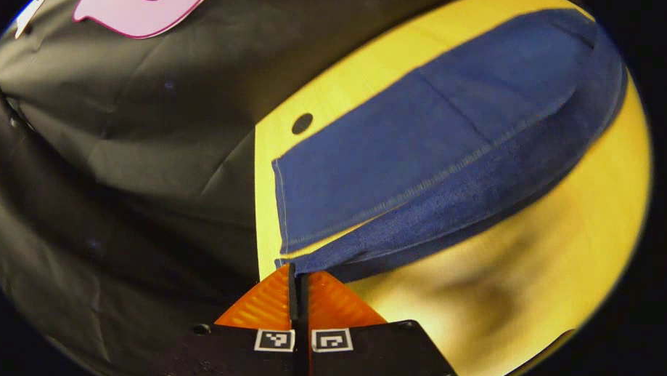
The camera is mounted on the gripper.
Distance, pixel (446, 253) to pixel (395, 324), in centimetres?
16.8
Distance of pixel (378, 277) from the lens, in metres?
0.249
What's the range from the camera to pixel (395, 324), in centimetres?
7.3
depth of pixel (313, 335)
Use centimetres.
6.8
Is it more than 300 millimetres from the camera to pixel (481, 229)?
no
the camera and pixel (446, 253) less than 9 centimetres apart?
no
